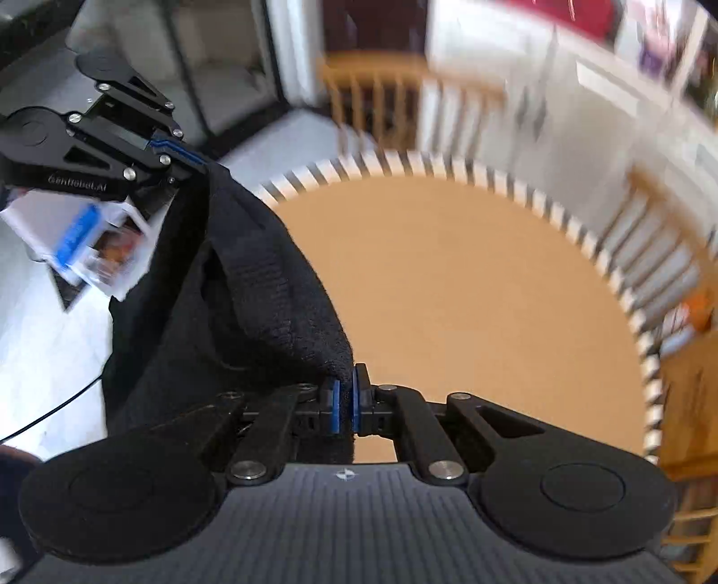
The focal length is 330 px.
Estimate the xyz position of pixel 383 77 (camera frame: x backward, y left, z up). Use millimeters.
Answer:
(-662, -63, 531)

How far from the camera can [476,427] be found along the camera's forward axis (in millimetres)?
71

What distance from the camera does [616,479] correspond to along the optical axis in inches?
1.71

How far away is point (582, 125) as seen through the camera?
807 millimetres

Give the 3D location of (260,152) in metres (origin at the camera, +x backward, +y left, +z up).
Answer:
(-1.834, 0.579, 0.906)

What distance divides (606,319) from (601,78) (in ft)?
2.559

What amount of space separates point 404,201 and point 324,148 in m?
1.426

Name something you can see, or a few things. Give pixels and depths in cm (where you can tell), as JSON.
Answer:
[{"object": "garment", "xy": [251, 288]}, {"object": "table", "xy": [471, 288], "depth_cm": 51.7}, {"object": "white box", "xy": [89, 242]}]

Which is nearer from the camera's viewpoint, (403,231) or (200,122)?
(403,231)

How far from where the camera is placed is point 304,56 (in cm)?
175.2

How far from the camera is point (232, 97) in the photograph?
6.934 ft

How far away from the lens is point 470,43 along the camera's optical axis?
85.4 cm

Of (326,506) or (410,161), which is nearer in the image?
(326,506)

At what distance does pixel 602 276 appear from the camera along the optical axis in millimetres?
524

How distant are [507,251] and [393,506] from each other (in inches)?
22.75

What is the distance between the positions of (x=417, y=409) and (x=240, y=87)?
9.492 feet

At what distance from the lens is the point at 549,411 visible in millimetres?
424

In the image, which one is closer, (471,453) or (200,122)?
(471,453)
